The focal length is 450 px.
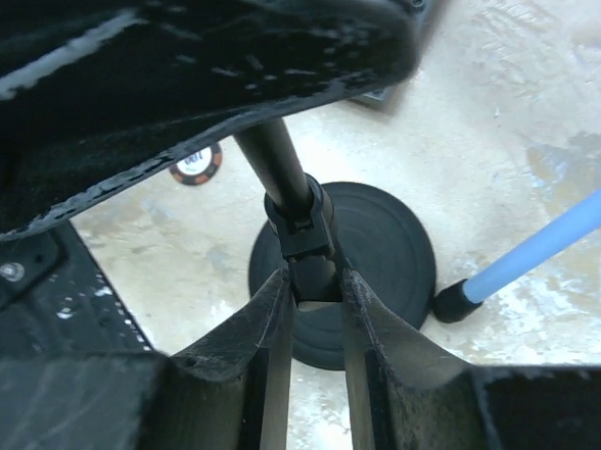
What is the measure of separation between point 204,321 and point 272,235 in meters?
0.072

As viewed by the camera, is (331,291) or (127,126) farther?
(331,291)

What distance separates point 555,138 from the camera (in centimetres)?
26.6

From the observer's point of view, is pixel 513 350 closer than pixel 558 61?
Yes

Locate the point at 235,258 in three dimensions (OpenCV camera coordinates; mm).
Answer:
(-43, 22, 297)

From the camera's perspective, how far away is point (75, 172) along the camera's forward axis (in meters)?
0.077

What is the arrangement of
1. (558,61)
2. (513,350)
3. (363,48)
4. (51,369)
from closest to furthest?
(51,369)
(363,48)
(513,350)
(558,61)

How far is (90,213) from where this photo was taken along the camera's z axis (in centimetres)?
33.2

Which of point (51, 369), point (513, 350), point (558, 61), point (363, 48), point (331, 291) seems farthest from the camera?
point (558, 61)

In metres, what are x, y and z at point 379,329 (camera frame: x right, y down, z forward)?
(0.017, 0.023, 0.095)

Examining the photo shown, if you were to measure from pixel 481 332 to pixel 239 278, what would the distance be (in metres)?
0.153

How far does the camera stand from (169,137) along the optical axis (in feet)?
0.240

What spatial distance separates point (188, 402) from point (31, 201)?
0.181ft

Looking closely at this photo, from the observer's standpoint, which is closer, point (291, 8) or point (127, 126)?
point (291, 8)

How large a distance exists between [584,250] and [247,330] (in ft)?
0.760

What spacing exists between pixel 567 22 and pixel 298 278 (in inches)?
10.77

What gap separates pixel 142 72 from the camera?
2.48 inches

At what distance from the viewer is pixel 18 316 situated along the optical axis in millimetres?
317

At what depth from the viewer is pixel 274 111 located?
7.1 cm

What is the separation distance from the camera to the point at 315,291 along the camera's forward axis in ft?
0.450

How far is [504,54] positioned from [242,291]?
23.3 cm

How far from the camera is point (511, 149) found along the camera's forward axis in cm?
27.1

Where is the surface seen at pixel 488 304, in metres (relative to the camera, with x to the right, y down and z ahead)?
(0.110, 0.047, 0.253)
